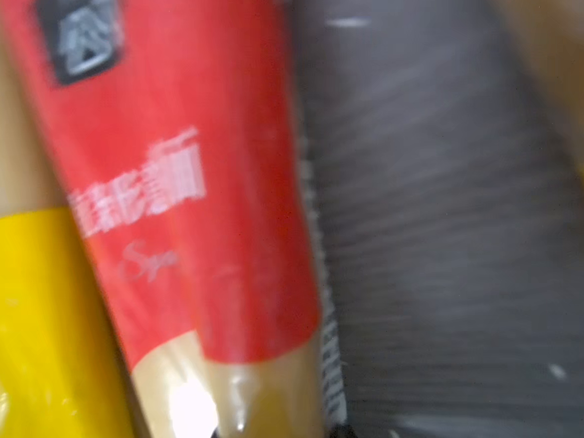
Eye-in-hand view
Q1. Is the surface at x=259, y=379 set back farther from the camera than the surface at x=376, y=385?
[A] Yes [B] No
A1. [B]

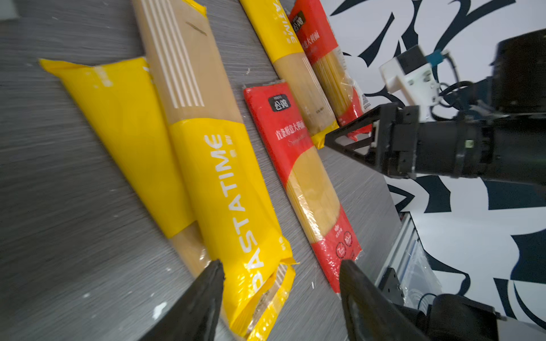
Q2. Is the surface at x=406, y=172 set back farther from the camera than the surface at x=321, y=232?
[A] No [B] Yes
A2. [A]

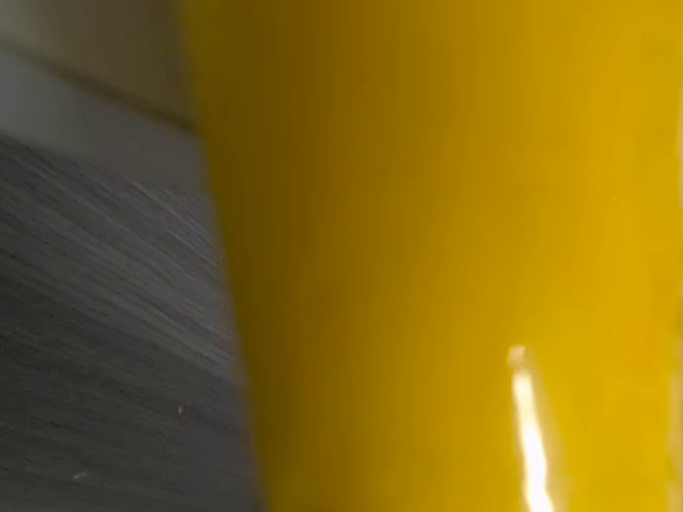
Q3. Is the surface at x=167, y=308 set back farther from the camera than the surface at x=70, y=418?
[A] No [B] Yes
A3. [B]

